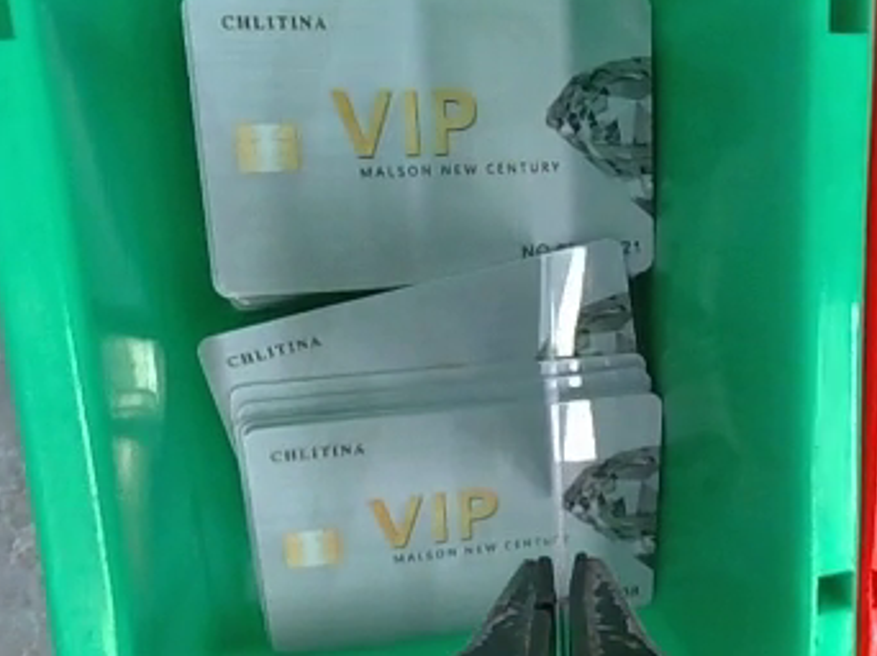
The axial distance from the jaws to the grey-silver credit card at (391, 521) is 4.2 centimetres.
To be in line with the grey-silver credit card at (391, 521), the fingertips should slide 3.6 centimetres left.
